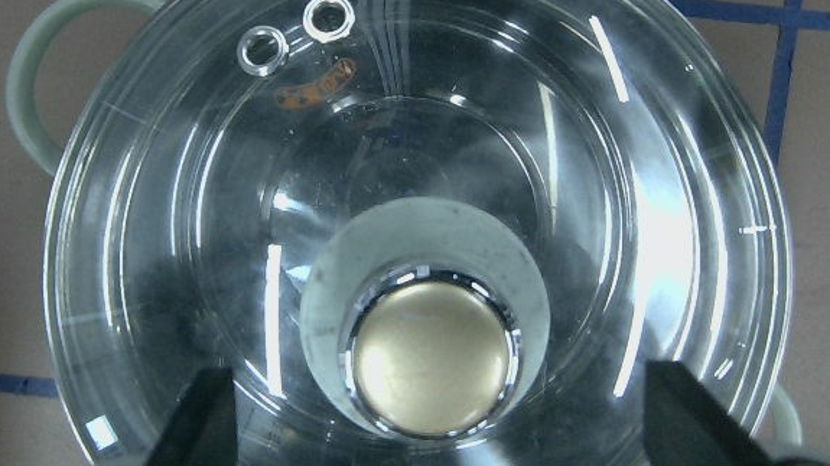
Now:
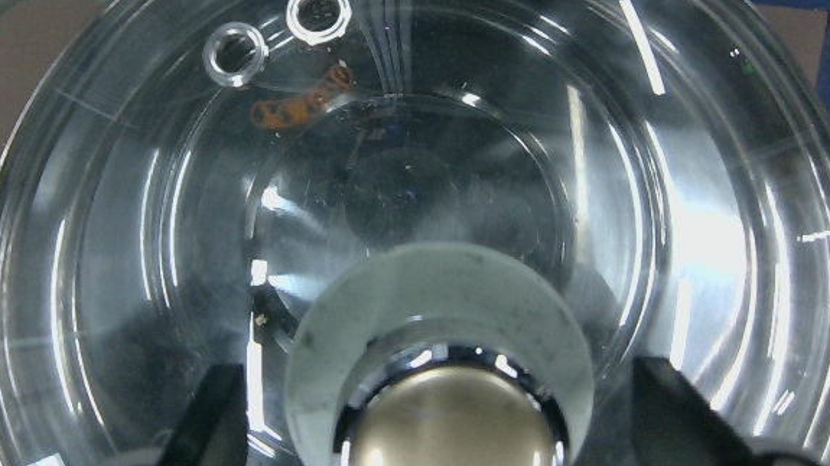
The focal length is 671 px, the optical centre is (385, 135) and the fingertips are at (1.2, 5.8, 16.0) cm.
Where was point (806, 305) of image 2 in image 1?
[740, 286]
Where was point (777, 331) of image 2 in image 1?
[719, 310]
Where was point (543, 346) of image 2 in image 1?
[507, 281]
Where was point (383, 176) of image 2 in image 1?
[383, 168]
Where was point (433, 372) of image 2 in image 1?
[416, 286]
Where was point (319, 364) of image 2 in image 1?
[328, 295]
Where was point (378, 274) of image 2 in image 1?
[375, 222]
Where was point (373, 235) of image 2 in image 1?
[372, 204]
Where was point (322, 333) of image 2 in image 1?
[330, 271]
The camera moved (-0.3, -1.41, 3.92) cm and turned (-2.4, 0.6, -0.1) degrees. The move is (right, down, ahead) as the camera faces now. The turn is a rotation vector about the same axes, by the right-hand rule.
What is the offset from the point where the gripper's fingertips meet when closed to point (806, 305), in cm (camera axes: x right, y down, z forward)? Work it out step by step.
In image 1: (740, 286)
Lens distortion: small
Without the rotation = (740, 286) rotated by (2.4, -0.6, 0.1) degrees = (728, 257)
Disparity in x = 728 - 806 = -78 px
Pixels from centre = 728 - 385 = 343 px
Depth = (focal length * move right - pixels from centre * move ahead) / disparity = (671 * (-0.3) - 343 * 3.92) / (-78) = (-201.3 - 1344.56) / (-78) = -1545.86 / (-78) = 19.8 cm
Right of the camera = (x - centre x) * depth / focal length = (806 - 385) * 19.8 / 671 = 12.4 cm
Down from the camera = (y - centre y) * depth / focal length = (305 - 135) * 19.8 / 671 = 5.0 cm
From the fingertips = (right, down, depth) - fingertips = (12.4, 5.0, 19.8) - (1.2, 5.8, 16.0) = (11.2, -0.8, 3.8) cm
Between the fingers? no
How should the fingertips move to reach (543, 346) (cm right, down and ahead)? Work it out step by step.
In image 1: (507, 281)
Lens distortion: small
Without the rotation = (507, 281) rotated by (2.4, -0.6, 0.1) degrees = (499, 252)
Disparity in y = 252 - 346 = -94 px
Pixels from centre = 252 - 135 = 117 px
Depth = (focal length * move down - pixels from centre * move ahead) / disparity = (671 * (-1.41) - 117 * 3.92) / (-94) = (-946.11 - 458.64) / (-94) = -1404.75 / (-94) = 14.9 cm
Right of the camera = (x - centre x) * depth / focal length = (543 - 385) * 14.9 / 671 = 3.5 cm
Down from the camera = (y - centre y) * depth / focal length = (346 - 135) * 14.9 / 671 = 4.7 cm
From the fingertips = (right, down, depth) - fingertips = (3.5, 4.7, 14.9) - (1.2, 5.8, 16.0) = (2.3, -1.1, -1.1) cm
Between the fingers? maybe
